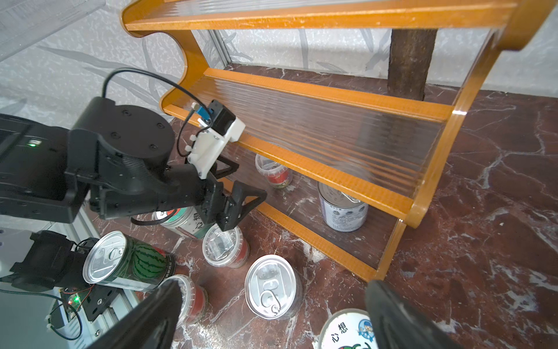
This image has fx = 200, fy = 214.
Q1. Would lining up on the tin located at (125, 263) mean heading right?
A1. no

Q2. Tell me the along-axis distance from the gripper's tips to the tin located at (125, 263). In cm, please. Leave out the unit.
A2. 15

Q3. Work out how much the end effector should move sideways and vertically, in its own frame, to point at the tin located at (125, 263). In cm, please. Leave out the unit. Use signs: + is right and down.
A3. -23, 16

